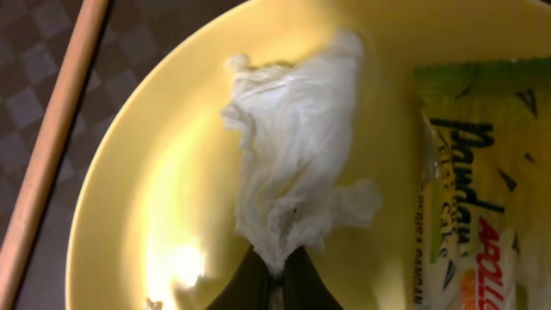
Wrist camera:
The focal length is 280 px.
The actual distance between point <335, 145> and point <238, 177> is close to 0.032m.
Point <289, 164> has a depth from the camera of 0.086m.
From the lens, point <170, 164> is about 0.090m away.
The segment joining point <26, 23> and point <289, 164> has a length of 0.109m.
